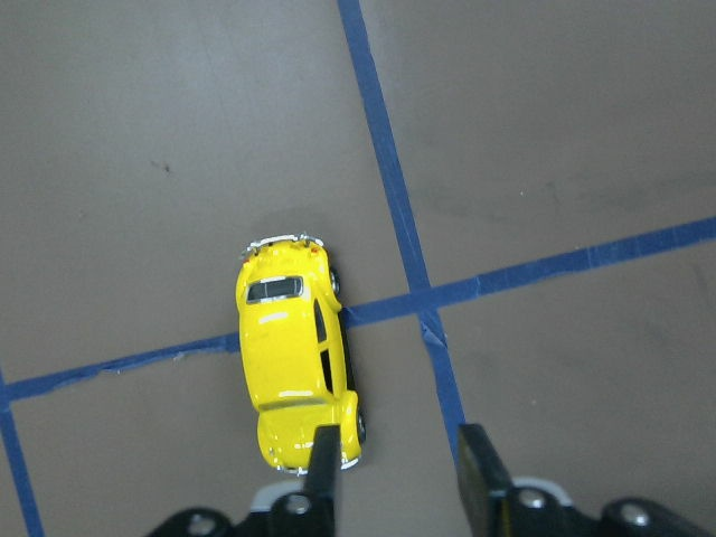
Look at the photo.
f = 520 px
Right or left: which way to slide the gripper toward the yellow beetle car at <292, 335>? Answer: left
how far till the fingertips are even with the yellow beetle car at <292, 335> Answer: about 7.0 centimeters
